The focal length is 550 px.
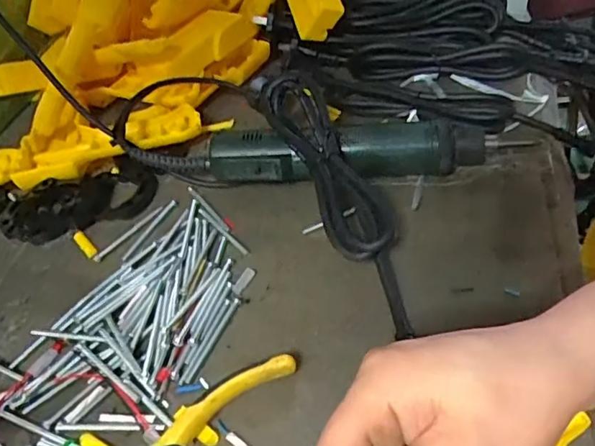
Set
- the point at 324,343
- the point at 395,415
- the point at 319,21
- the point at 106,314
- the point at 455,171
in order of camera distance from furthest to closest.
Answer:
the point at 319,21, the point at 455,171, the point at 106,314, the point at 324,343, the point at 395,415

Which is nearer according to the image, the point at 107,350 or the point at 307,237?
the point at 107,350

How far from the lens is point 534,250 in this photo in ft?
1.19

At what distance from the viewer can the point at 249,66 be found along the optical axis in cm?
55.4

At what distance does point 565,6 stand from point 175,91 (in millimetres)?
784

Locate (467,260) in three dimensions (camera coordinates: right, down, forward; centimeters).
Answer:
(11.4, 2.5, 36.2)

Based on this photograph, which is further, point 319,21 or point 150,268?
point 319,21

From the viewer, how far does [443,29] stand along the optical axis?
0.52 m

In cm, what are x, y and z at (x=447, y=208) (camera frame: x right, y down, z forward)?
(11.0, -1.0, 39.7)

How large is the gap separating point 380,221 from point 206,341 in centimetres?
13.2

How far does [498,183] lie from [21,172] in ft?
1.23

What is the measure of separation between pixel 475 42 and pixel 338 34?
0.13 m

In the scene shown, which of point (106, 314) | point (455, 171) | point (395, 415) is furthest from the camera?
point (455, 171)

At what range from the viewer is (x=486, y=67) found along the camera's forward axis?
1.649ft

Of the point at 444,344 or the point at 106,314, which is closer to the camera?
the point at 444,344

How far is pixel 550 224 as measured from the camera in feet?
1.24

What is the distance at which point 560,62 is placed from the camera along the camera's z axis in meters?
0.52

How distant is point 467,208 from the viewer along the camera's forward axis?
0.40 m

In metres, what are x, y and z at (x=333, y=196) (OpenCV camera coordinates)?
(0.024, -0.017, 0.360)

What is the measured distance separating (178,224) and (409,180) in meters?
0.18

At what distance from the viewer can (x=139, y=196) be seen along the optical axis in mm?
444

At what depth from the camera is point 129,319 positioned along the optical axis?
0.37 metres

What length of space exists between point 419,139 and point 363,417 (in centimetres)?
26.4
